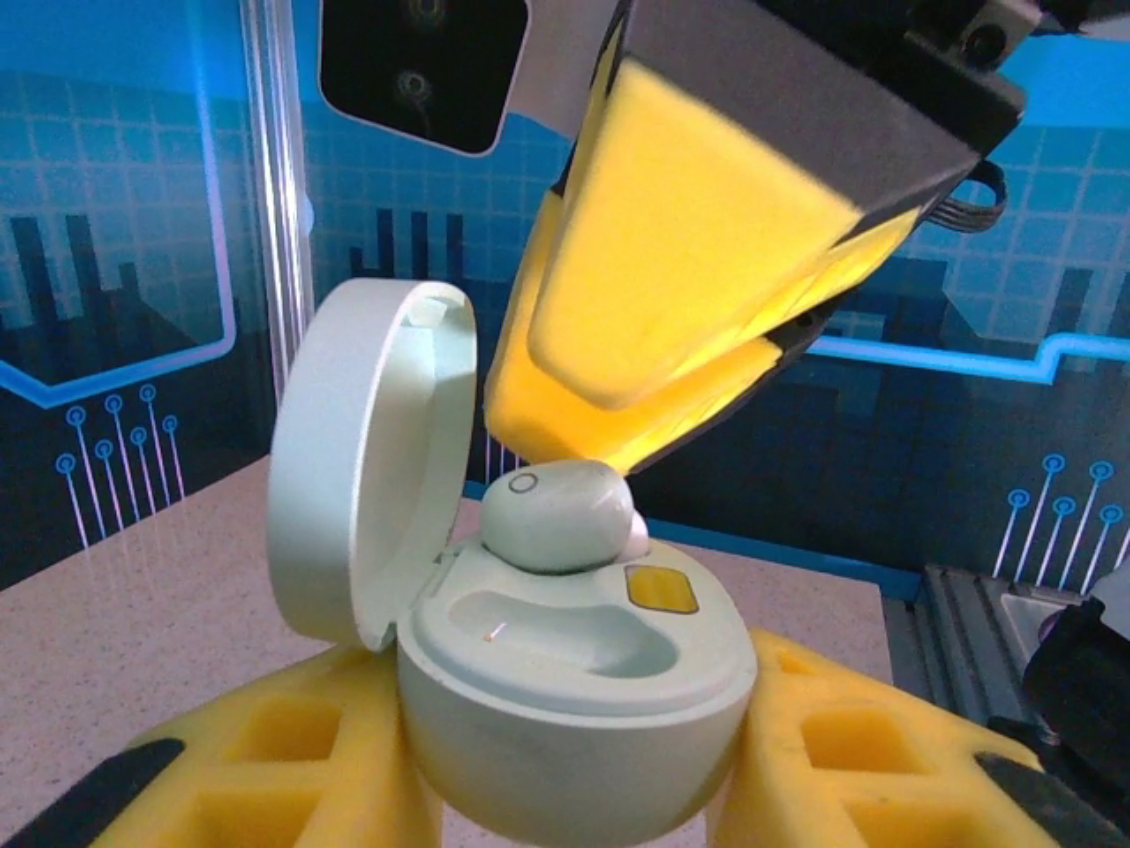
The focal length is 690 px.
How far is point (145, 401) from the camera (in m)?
0.669
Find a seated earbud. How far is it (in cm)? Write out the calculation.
Location: (562, 516)
Endpoints: (480, 533), (631, 503)
Apparent size = sqrt((631 - 480)^2 + (533 - 503)^2) = 154 px
Actual size: about 2.0 cm
Depth = focal length * actual size / apparent size = 690 * 2.0 / 154 = 9.0 cm
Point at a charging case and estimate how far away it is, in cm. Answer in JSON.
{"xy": [574, 702], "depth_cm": 5.9}
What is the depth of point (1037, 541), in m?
0.629
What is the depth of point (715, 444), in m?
0.705
